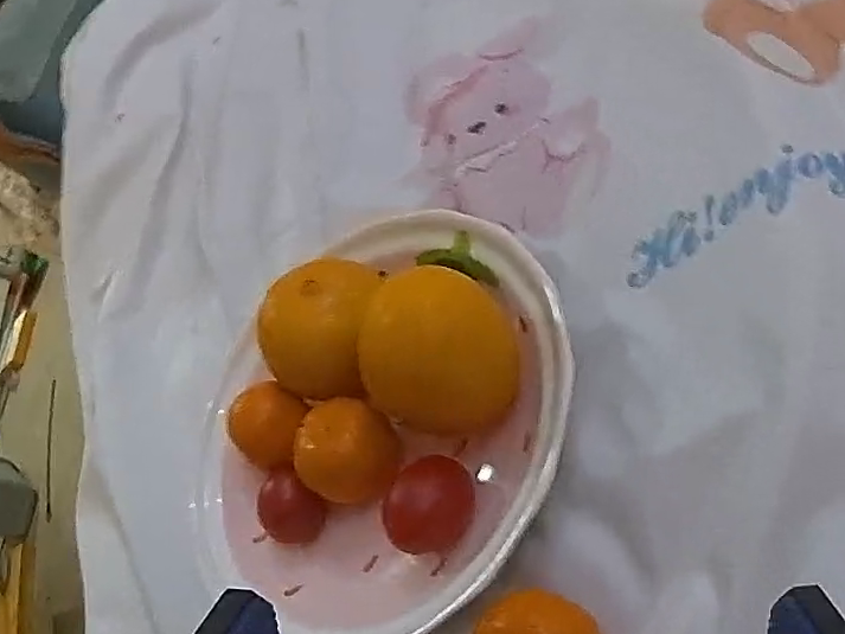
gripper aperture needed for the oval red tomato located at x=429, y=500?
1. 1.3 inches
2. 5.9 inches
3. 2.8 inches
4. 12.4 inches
1
